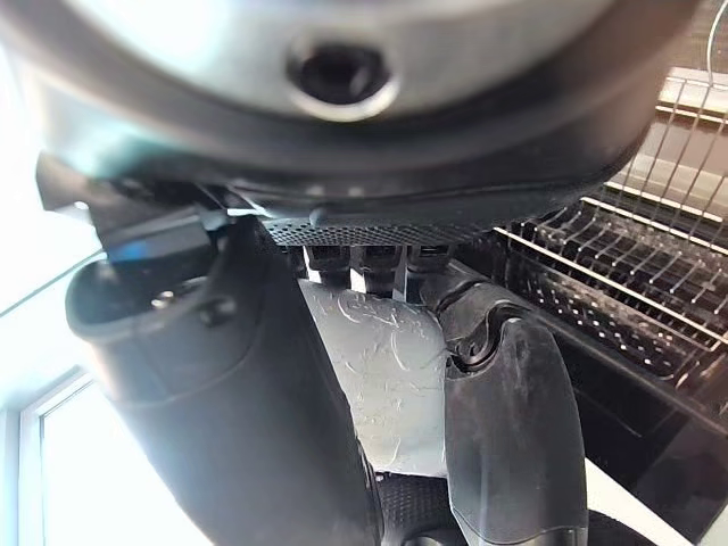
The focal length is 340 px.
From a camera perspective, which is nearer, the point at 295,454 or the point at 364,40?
the point at 364,40

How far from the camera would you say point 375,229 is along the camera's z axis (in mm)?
93

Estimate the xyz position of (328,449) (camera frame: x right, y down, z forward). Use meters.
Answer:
(-0.008, 0.038, 0.078)

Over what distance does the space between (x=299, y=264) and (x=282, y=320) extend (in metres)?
0.054

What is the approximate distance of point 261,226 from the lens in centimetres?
6.9

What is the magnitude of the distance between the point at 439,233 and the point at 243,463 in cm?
6.6

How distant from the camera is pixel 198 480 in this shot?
0.066 meters

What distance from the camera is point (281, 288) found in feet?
0.224

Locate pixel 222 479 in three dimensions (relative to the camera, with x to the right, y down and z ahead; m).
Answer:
(-0.028, 0.038, 0.067)

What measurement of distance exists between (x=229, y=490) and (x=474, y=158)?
77 mm

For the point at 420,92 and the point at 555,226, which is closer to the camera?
the point at 420,92

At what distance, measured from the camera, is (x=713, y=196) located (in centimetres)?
38.0

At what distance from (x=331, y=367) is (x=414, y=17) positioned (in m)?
0.070

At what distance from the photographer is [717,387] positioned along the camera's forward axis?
30.7cm

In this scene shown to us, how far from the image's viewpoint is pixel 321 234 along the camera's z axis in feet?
0.302

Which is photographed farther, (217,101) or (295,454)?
(295,454)

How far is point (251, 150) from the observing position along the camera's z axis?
5.1 cm

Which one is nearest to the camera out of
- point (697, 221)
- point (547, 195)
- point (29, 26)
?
point (29, 26)

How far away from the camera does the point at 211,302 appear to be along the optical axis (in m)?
0.055

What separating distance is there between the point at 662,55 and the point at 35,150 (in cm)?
9.2

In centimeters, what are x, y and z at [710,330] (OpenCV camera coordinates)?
(34.5, 4.5, 33.6)

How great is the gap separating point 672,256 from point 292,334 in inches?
18.82

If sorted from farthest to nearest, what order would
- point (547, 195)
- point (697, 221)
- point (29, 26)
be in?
1. point (697, 221)
2. point (547, 195)
3. point (29, 26)
